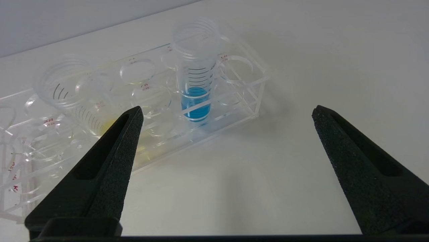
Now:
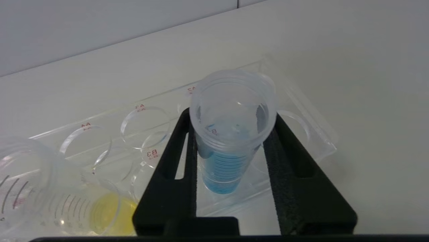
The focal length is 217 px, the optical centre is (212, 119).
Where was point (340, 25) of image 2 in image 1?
[288, 11]
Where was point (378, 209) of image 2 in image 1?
[311, 132]
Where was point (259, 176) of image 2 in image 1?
[225, 117]
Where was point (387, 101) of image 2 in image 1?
[320, 63]
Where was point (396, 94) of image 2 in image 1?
[327, 59]
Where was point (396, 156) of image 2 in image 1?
[325, 99]
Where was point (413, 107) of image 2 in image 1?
[338, 66]
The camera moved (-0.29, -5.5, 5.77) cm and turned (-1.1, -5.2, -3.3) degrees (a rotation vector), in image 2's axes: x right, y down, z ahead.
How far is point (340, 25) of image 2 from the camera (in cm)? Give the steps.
In image 1: (288, 11)
Lens distortion: small
Corrected for the turn = (288, 11) rotated by (1.1, 5.2, 3.3) degrees = (318, 7)
Disparity in x = 318 - 340 = -22 px
Pixels from centre = 318 - 212 = 106 px
Depth = (focal length × move right - pixels from centre × move ahead) / disparity = (217 × (-0.29) - 106 × 5.77) / (-22) = (-62.93 - 611.62) / (-22) = -674.55 / (-22) = 30.7 cm
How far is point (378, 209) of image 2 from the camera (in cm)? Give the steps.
In image 1: (311, 132)
Lens distortion: small
Corrected for the turn = (311, 132) rotated by (1.1, 5.2, 3.3) degrees = (335, 135)
Disparity in y = 135 - 209 = -74 px
Pixels from centre = 135 - 119 = 16 px
Depth = (focal length × move down - pixels from centre × move ahead) / disparity = (217 × (-5.5) - 16 × 5.77) / (-74) = (-1193.5 - 92.32) / (-74) = -1285.82 / (-74) = 17.4 cm
